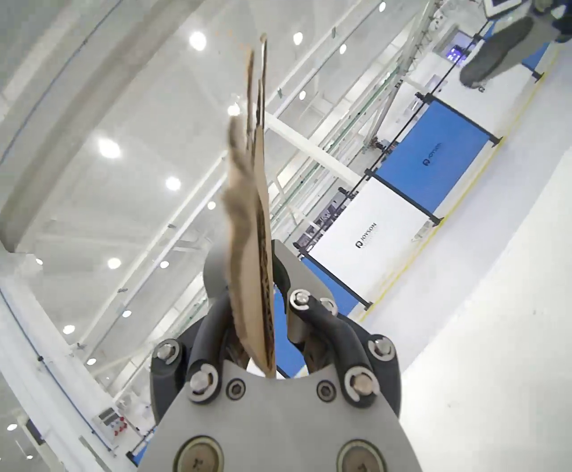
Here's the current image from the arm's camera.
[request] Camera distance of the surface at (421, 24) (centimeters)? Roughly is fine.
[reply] 486
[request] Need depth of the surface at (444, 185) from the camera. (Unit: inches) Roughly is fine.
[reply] 109
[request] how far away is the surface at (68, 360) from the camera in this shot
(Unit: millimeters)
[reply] 2861
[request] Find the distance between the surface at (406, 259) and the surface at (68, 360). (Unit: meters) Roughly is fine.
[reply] 4.96
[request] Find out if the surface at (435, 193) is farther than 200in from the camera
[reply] no
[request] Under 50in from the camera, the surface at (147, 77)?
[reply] no
